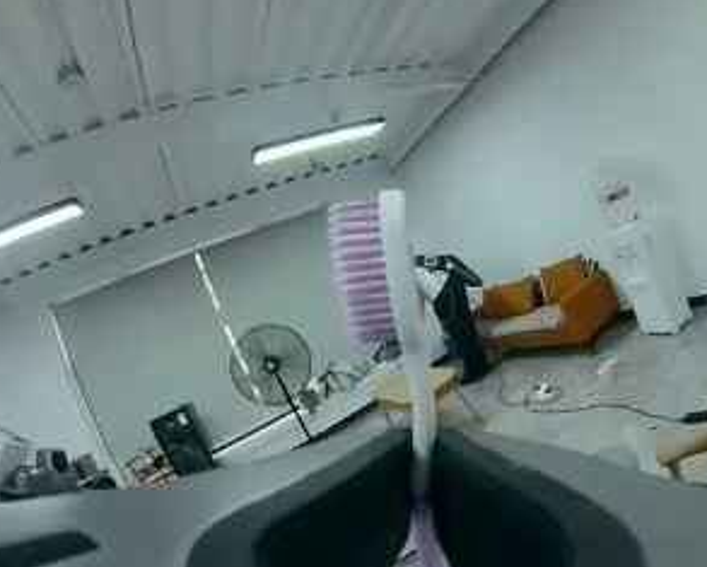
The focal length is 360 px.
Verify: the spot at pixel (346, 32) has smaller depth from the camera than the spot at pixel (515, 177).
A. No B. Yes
B. Yes
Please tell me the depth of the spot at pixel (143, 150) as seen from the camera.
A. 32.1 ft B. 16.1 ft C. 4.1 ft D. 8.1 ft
D. 8.1 ft
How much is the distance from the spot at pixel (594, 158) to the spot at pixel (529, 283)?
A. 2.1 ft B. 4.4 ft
B. 4.4 ft
